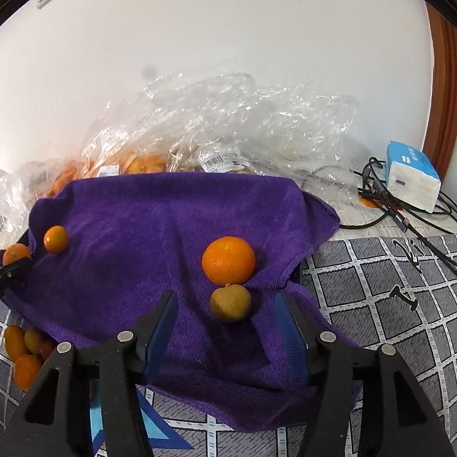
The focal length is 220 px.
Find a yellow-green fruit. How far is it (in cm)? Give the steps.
Position in the image: (231, 302)
Opposite edges: (210, 306), (251, 300)
Size in the image = √((251 − 210)² + (306 − 300)²) = 41 px
True size ≈ 2.7 cm
Distance = focal length × true size / size in the image = 220 × 2.7 / 41 = 14.5 cm
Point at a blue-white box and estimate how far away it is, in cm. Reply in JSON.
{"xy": [404, 180], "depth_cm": 22.3}
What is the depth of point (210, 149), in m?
0.261
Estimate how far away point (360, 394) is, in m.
0.088
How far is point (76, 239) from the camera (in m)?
0.219
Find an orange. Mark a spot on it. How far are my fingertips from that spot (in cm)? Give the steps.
Where the fingertips would meet: pixel (228, 298), depth ≈ 12.9 cm
Orange: pixel (229, 259), depth ≈ 15.4 cm
Ahead = object depth − fingertip depth = 15.4 − 12.9 = 2.5 cm
Right of the fingertips ≈ 0.1 cm
Down from the fingertips ≈ -2.2 cm
Total distance = √(ahead² + right² + down²) = √(2.5² + 0.1² + (-2.2)²) = 3.3 cm
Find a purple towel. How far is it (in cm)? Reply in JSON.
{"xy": [141, 232], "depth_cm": 22.1}
